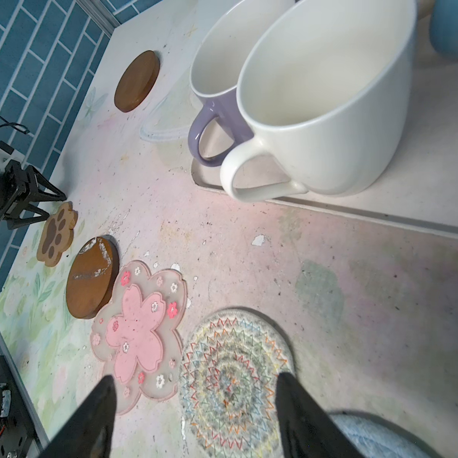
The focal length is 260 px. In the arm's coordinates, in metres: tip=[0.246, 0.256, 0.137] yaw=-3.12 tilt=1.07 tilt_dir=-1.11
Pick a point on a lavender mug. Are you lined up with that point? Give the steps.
Lavender mug: at (228, 43)
Going straight down, the gripper lands at: (296, 379)
Offset right in the picture ≈ 0.010 m, after correcting for the viewing angle (in raw pixels, the point is left of the landing spot)
Offset up in the picture ≈ 0.249 m
Picture right, in the arm's axes = (cos(yaw), sin(yaw)) = (cos(-3.12), sin(-3.12)) = (-1.000, -0.022)
Picture up, in the arm's axes = (-sin(yaw), cos(yaw)) = (0.022, -1.000)
Move = offset right · picture right + offset up · picture up = 0.010 · (-1.000, -0.022) + 0.249 · (0.022, -1.000) = (-0.005, -0.249) m
New position = tip + move = (0.246, 0.256) + (-0.005, -0.249) = (0.241, 0.007) m
Length of the move = √((-0.005)² + (-0.249)²) = 0.249 m
Lined up (within 0.02 m)? 0.249 ≥ 0.02, so no
